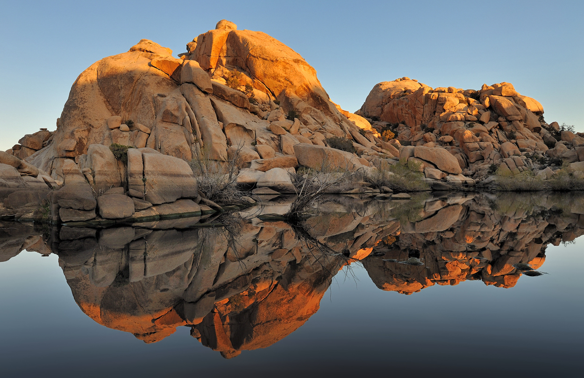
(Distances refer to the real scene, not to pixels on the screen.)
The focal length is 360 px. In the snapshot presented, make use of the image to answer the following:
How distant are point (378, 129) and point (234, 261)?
64728mm

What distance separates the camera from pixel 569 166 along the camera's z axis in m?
38.6

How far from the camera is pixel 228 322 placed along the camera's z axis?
429 centimetres

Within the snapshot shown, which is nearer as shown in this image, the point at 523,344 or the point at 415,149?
the point at 523,344

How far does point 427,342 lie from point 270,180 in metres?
23.1

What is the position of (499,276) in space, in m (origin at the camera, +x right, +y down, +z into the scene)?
(3.52, 1.50, 6.18)

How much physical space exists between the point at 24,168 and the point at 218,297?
60.7 ft

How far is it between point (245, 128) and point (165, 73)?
1123 centimetres

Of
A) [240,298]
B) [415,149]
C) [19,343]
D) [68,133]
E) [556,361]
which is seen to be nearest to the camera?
[556,361]

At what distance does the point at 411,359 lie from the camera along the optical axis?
134 inches

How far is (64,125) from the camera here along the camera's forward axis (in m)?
36.1

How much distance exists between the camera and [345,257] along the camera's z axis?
7629 millimetres

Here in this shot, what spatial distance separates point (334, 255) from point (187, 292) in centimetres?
343

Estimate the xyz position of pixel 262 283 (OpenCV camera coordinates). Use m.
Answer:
(-0.47, 1.50, 5.80)

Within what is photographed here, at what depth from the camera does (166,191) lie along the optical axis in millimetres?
15109

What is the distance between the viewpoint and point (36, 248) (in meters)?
9.05

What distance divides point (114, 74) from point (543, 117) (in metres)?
64.4

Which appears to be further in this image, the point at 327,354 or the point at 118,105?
the point at 118,105

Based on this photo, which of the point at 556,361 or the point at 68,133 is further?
the point at 68,133

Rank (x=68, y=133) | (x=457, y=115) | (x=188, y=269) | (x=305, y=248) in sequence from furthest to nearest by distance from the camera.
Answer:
1. (x=457, y=115)
2. (x=68, y=133)
3. (x=305, y=248)
4. (x=188, y=269)

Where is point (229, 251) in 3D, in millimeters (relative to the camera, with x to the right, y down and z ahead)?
(-1397, 1408, 8141)

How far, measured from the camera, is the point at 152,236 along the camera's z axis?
1020 cm

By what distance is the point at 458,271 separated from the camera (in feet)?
21.2
